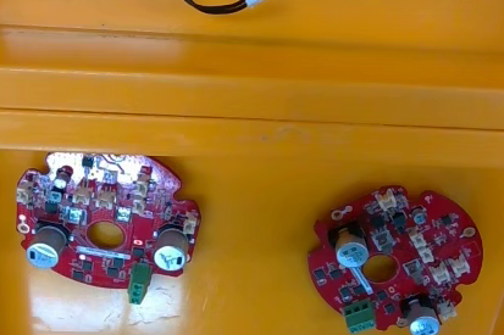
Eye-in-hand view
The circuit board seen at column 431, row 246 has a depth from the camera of 25.2 cm.
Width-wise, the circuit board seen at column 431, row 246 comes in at 9.1 cm.
